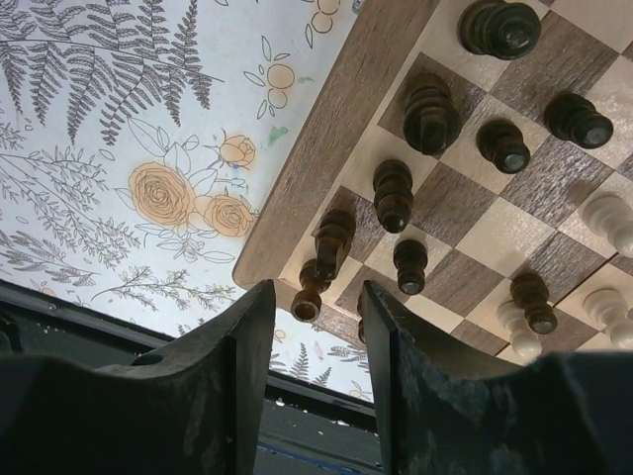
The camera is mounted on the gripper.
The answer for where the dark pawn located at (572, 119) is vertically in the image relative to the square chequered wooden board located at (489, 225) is up.
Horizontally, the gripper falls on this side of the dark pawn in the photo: left
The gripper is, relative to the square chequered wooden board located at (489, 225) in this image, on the left.
